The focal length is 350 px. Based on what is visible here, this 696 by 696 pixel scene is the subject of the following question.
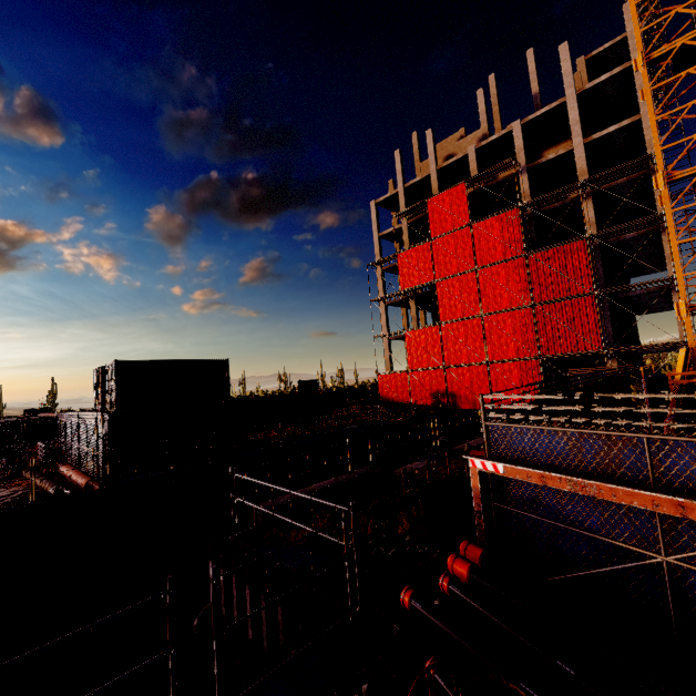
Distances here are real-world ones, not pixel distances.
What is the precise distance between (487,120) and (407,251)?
15.7 metres

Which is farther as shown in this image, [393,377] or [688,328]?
[393,377]

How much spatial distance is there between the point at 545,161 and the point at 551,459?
3240cm

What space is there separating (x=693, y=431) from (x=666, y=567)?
687 centimetres

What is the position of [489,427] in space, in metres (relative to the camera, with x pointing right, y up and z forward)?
(2.08, -1.15, 5.16)

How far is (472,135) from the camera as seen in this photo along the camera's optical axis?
121ft

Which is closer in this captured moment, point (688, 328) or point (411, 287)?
point (688, 328)

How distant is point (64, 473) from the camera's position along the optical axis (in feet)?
49.4

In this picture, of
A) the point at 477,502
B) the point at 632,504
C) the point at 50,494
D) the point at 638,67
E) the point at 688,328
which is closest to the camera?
the point at 632,504

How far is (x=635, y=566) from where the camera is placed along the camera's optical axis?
3.57 metres

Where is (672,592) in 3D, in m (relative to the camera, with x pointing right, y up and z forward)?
(2.99, -2.24, 3.24)

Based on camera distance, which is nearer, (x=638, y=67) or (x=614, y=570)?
(x=614, y=570)

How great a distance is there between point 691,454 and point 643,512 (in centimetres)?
76

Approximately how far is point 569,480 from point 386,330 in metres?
35.9

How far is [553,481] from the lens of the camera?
3.94 m

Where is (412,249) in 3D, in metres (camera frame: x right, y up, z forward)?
(6.49, 9.63, 34.80)

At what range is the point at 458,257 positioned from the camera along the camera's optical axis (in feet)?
103

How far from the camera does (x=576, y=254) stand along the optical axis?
82.3 feet

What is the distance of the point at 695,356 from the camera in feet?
42.5

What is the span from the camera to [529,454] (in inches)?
181

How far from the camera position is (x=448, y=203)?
32.2 meters

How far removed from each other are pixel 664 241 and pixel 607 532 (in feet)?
92.0

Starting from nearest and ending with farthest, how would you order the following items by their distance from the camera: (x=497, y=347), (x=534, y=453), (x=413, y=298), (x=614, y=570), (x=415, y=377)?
(x=614, y=570), (x=534, y=453), (x=497, y=347), (x=415, y=377), (x=413, y=298)
